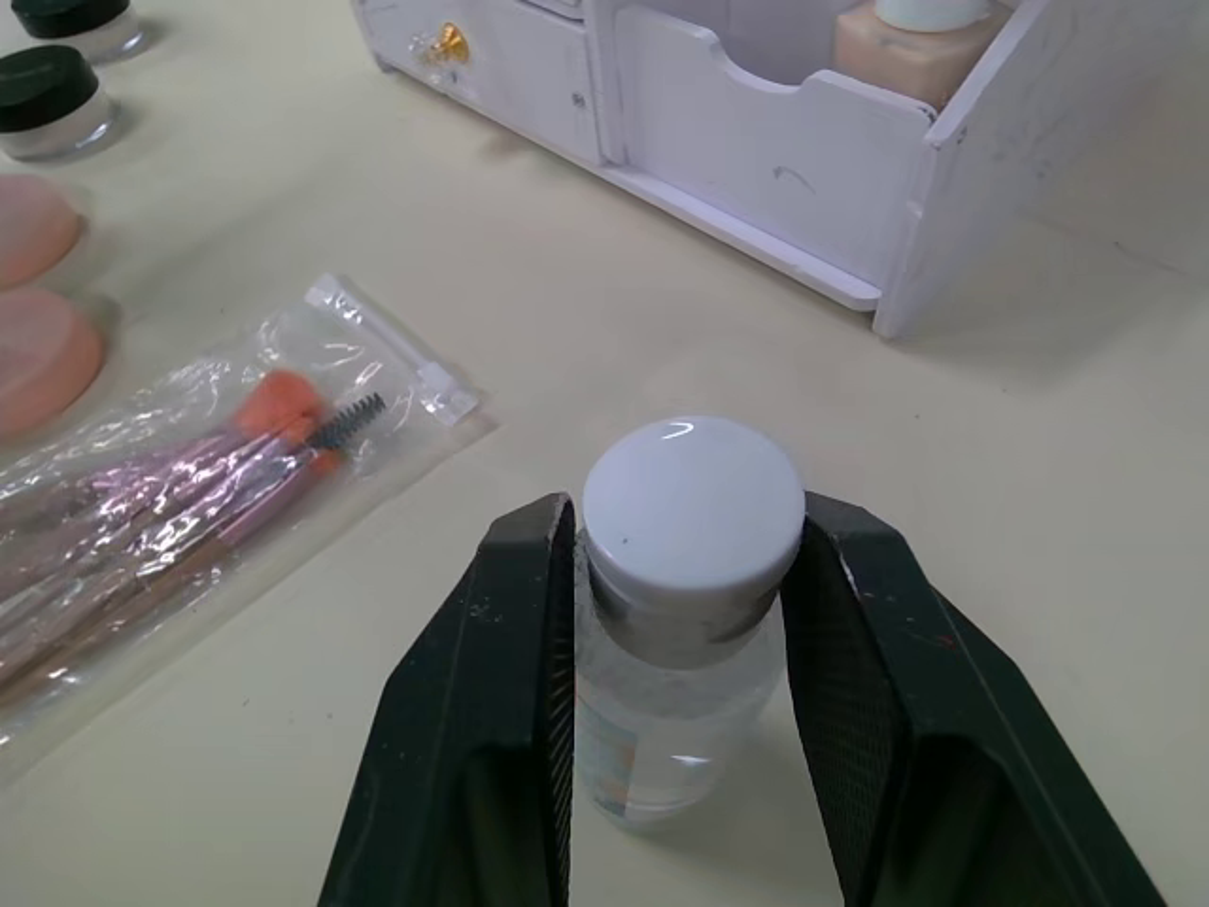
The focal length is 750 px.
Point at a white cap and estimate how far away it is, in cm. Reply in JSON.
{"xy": [694, 501], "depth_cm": 8.3}
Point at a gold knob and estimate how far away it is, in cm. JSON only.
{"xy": [450, 46], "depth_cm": 29.0}
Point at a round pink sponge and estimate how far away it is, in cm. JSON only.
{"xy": [51, 354], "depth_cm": 24.2}
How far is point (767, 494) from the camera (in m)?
0.08
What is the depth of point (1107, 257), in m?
0.24
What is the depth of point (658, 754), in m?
0.11
